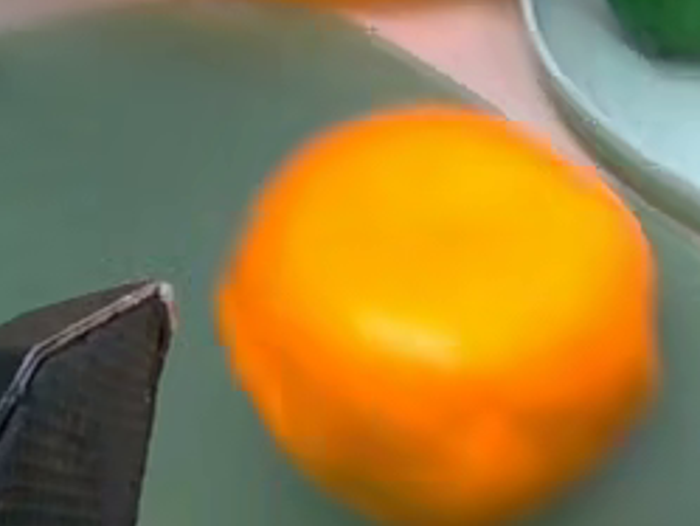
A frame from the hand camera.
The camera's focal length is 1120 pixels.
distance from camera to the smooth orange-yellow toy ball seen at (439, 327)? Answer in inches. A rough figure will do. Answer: roughly 6in
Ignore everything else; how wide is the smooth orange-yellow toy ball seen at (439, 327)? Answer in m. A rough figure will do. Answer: roughly 0.07m
